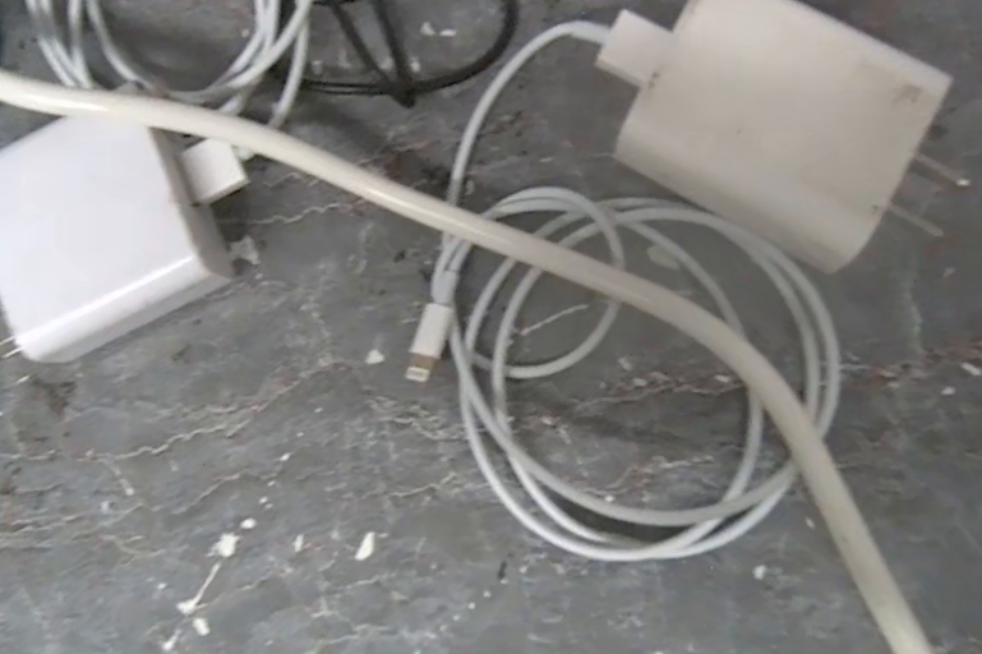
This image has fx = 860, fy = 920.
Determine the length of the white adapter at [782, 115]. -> 7.3 cm
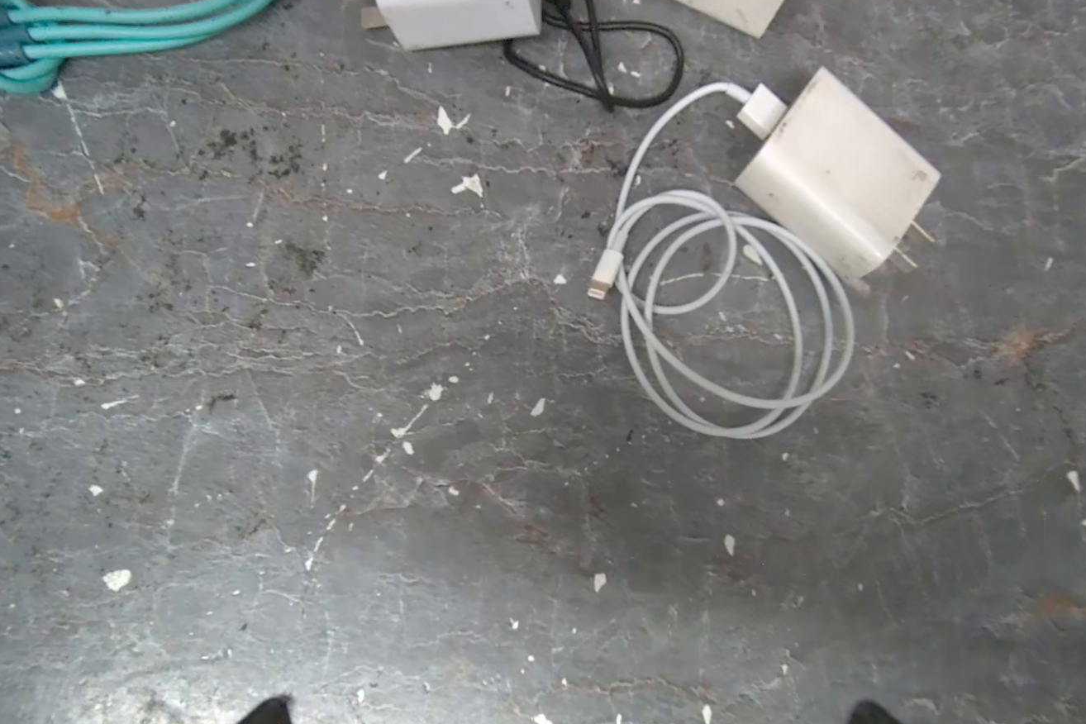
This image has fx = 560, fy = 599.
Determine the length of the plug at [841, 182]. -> 7.3 cm
